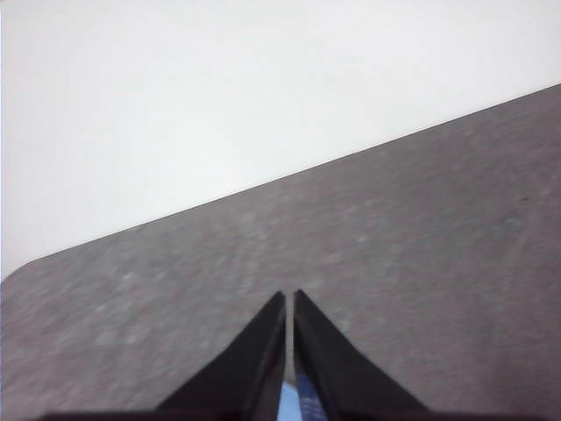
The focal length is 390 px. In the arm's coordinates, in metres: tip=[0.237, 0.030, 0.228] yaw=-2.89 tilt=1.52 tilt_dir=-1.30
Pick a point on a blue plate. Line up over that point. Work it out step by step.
Blue plate: at (290, 404)
Spot straight below the gripper: below the picture
Error right in the picture ≈ -0.086 m
Error up in the picture ≈ 0.136 m
Picture right, in the arm's axes = (cos(yaw), sin(yaw)) = (cos(-2.89), sin(-2.89)) = (-0.969, -0.249)
Picture up, in the arm's axes = (-sin(yaw), cos(yaw)) = (0.249, -0.969)
Move = error right × picture right + error up × picture up = -0.086 × (-0.969, -0.249) + 0.136 × (0.249, -0.969) = (0.117, -0.110) m
Goal = tip + move = (0.237, 0.030) + (0.117, -0.110) = (0.354, -0.080) m
Distance to move = √(0.117² + (-0.110)²) = 0.161 m
Lined up before the move (within 0.02 m)? 0.161 ≥ 0.02, so no
